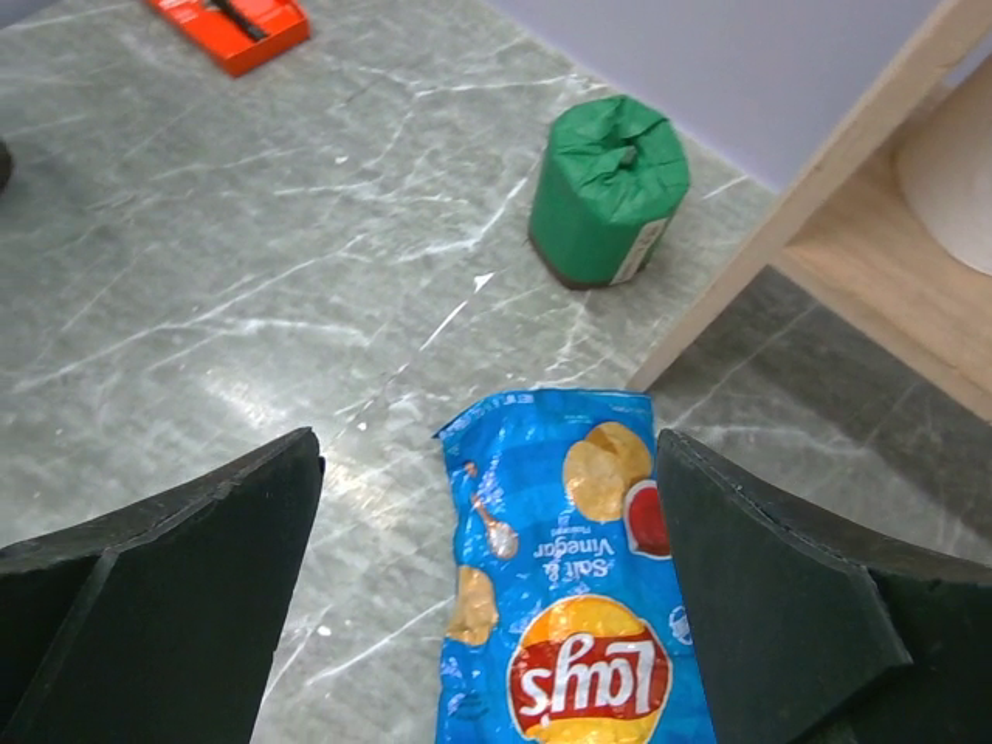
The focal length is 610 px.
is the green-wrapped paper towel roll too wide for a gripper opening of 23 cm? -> Nope
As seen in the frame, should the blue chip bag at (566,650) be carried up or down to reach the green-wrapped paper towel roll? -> up
